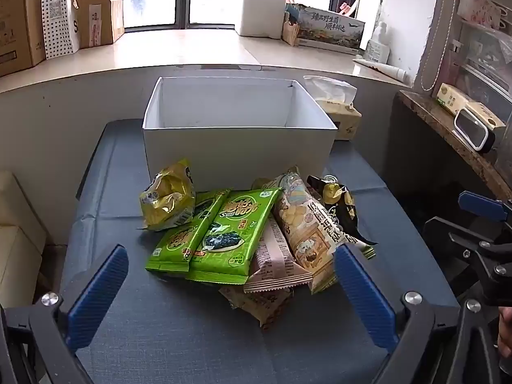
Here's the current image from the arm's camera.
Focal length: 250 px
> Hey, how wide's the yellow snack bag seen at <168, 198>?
approximately 7.5 centimetres
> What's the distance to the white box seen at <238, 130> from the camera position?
approximately 33.7 centimetres
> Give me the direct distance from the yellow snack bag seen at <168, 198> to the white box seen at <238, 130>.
approximately 13.0 centimetres
